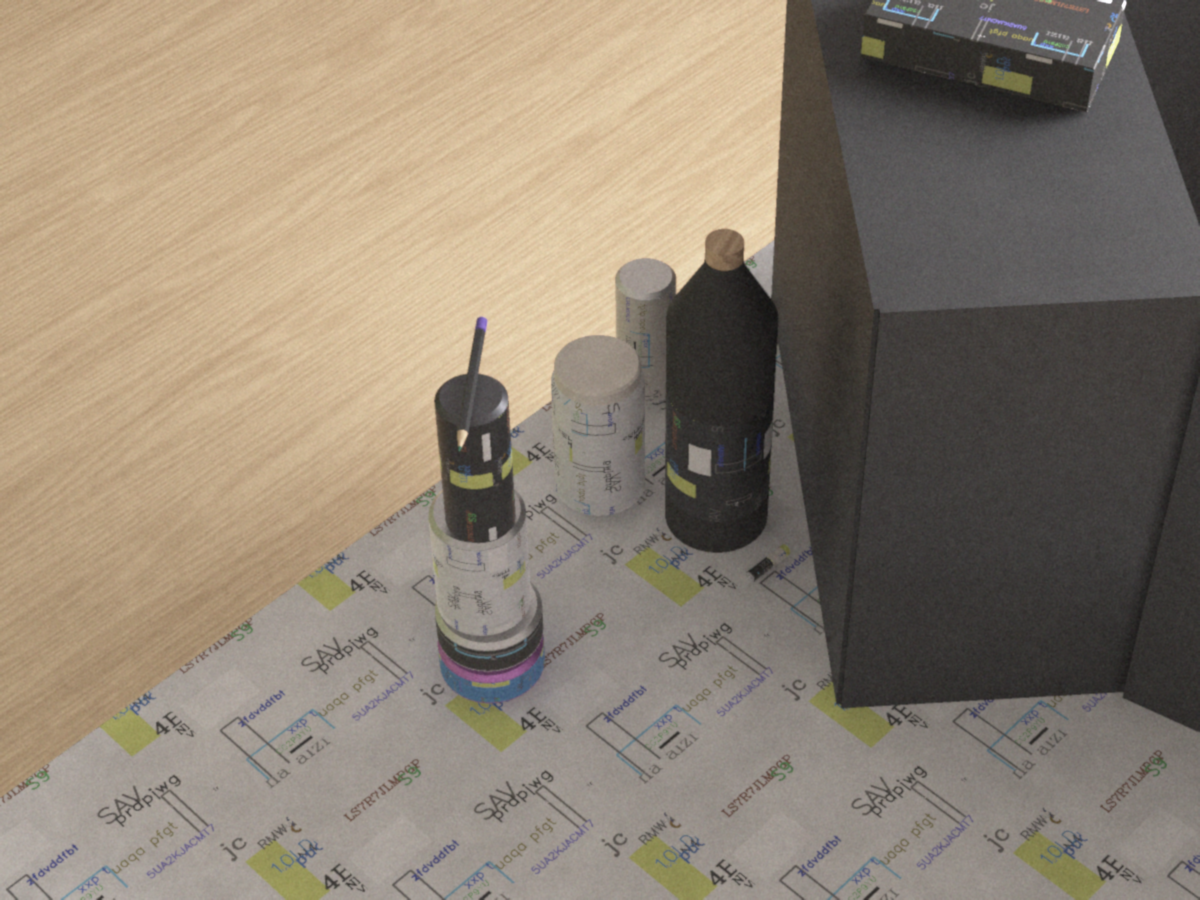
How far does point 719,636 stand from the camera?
1.93m

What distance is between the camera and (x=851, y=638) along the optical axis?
1815 millimetres

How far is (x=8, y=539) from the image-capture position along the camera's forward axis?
3141mm

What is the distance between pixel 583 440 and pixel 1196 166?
2.159ft

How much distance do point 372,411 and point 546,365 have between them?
25.6 centimetres

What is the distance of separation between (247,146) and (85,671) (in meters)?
1.03

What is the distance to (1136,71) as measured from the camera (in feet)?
5.69

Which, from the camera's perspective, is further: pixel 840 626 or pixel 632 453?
pixel 632 453

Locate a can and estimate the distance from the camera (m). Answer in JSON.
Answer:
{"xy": [645, 317], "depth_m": 2.032}

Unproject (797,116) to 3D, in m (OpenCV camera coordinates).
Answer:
(0.161, -0.271, 1.926)

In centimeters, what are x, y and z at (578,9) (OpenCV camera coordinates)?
(-3.6, -73.0, 392.1)

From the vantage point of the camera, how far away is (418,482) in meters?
3.20

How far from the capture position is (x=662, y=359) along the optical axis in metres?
2.07

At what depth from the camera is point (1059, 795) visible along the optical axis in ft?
5.97

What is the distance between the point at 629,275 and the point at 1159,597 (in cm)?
53.7

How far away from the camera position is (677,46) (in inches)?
151.51

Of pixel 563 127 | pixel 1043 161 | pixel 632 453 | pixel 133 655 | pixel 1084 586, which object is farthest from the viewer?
pixel 563 127

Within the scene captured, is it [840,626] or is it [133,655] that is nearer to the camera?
[840,626]
